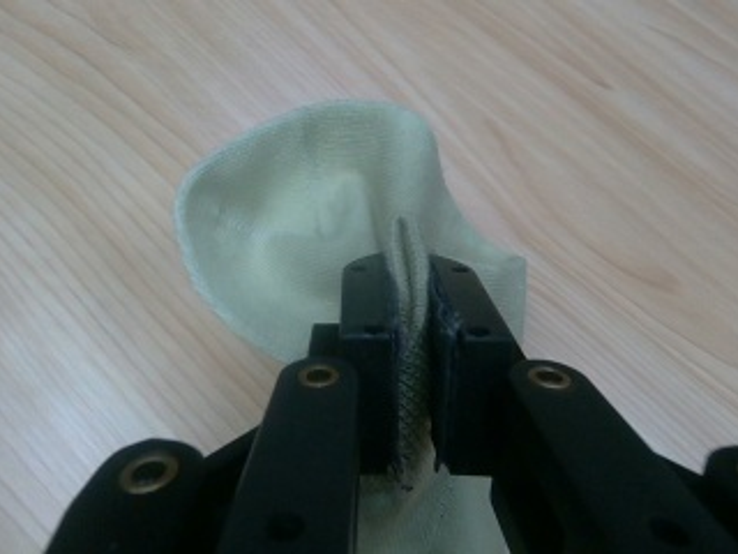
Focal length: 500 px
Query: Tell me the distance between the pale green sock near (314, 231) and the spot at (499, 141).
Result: 0.128 meters
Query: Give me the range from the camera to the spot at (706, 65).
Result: 0.240 meters
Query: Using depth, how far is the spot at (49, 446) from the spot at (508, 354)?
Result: 0.149 meters
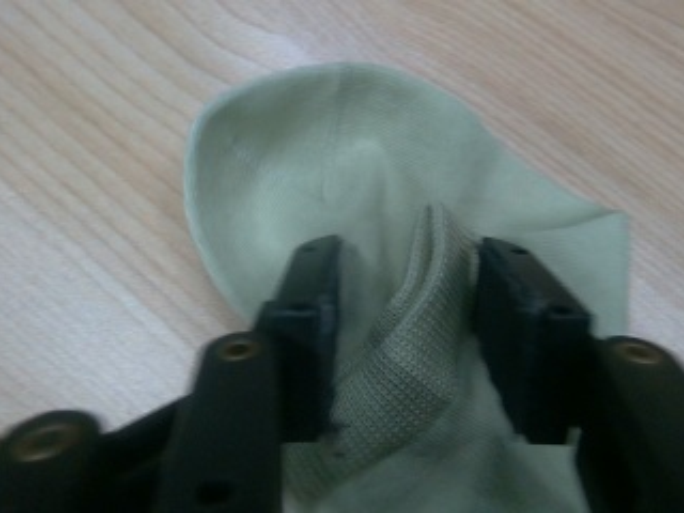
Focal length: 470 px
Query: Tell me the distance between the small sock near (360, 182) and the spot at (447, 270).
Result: 0.026 meters
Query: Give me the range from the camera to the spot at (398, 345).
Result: 0.088 meters
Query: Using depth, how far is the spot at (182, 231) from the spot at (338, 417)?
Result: 0.058 meters
